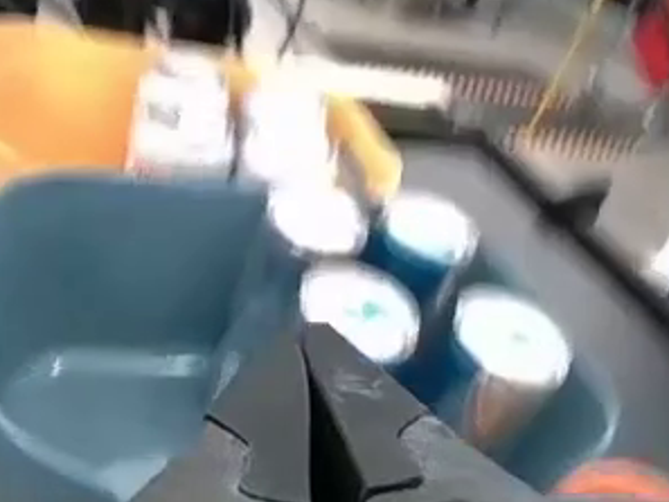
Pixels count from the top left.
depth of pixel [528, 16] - 5.45 m
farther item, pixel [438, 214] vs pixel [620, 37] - pixel [620, 37]
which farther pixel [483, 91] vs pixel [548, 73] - pixel [548, 73]
